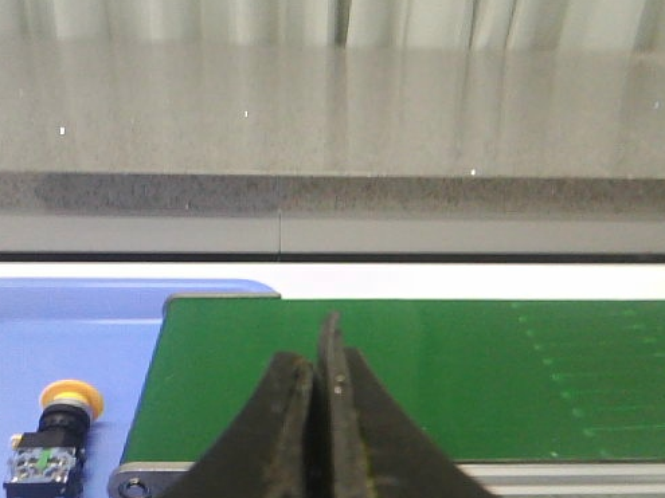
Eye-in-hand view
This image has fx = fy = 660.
Depth to the green conveyor belt at pixel column 448, row 372, please. Answer: approx. 387 mm
Which of the button at pixel column 50, row 449 and the spot at pixel column 560, row 4 is at the greater distance from the camera? Answer: the spot at pixel column 560, row 4
I'm trying to figure out how much farther back the spot at pixel column 125, row 35 is than the spot at pixel column 61, row 312. Any idea? Answer: approx. 568 mm
Camera distance of the spot at pixel column 183, row 357? Answer: approx. 390 mm
i need the depth for the spot at pixel column 445, row 282 Answer: approx. 604 mm
Tell me how far into the scene the spot at pixel column 418, row 302 sits, measured from the camera. Answer: approx. 450 mm
